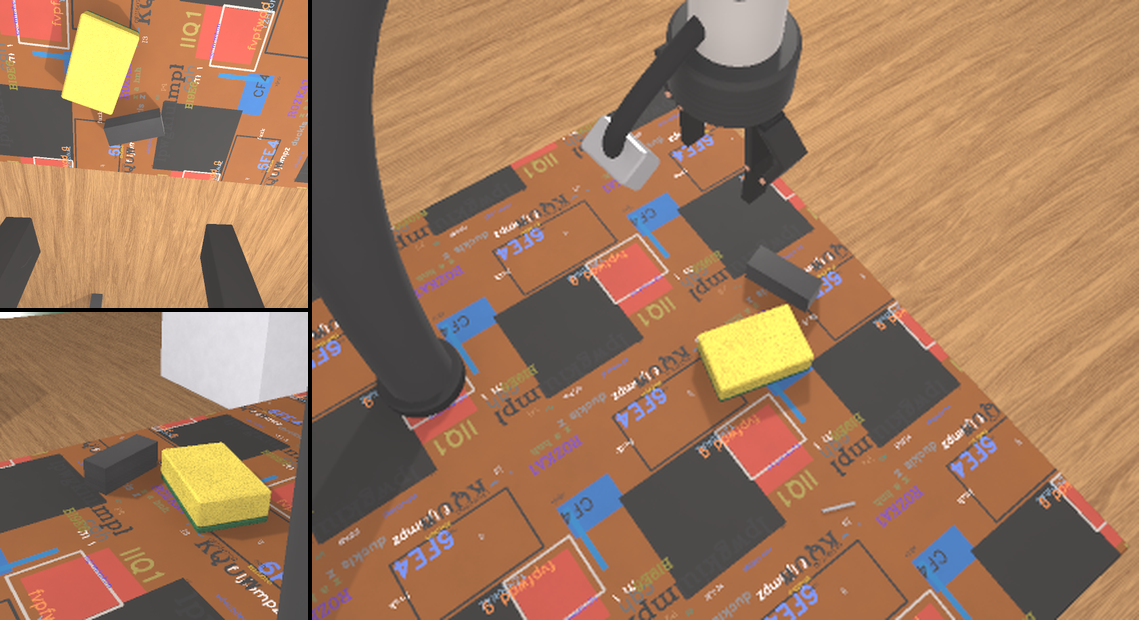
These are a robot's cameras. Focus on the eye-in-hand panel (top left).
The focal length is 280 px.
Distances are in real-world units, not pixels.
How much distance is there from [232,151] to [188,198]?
99.4 cm

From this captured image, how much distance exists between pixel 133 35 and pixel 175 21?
0.063 m

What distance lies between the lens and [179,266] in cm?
174.2

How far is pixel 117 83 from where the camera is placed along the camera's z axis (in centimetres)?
36.1

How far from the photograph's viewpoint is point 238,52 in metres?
0.379

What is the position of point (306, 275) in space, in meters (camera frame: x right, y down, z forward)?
(0.992, 0.788, 1.827)

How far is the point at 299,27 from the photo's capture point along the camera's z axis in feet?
1.194

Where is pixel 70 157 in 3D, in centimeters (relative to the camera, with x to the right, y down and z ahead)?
(-14.2, 0.6, 46.4)

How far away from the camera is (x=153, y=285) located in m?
1.854

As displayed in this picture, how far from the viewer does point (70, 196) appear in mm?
1401

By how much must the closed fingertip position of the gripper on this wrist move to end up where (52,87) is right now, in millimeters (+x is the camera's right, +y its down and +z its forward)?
(-135, -127, 298)

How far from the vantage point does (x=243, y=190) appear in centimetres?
141.3

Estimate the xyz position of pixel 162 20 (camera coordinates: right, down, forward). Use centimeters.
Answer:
(1.0, -17.1, 35.3)

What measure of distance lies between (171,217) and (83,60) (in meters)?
1.261

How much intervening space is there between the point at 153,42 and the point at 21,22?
0.170 meters

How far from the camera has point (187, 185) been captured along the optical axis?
1.384 metres

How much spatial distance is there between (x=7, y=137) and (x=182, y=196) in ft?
3.544

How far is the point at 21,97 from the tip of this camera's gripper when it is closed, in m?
0.374

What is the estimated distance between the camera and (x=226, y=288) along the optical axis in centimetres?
7.5

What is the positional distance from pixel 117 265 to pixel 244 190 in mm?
913
